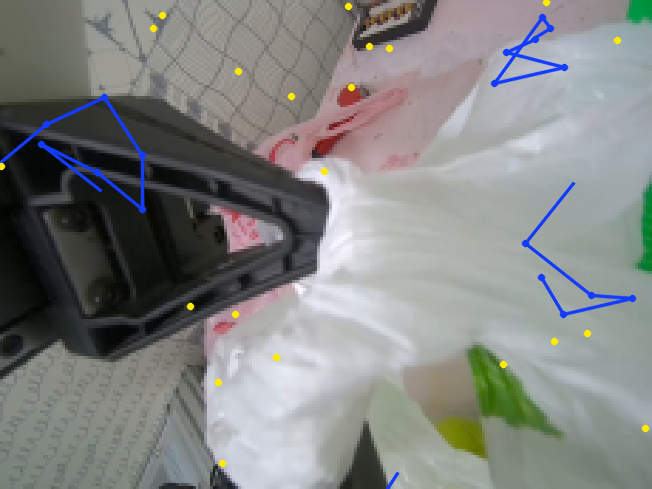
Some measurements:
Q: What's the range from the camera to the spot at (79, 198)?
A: about 85 mm
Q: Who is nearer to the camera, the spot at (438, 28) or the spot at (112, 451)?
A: the spot at (438, 28)
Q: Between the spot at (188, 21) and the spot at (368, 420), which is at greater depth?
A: the spot at (188, 21)
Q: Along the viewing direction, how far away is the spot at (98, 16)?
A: about 452 mm
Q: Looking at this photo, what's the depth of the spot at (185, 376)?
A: about 618 mm
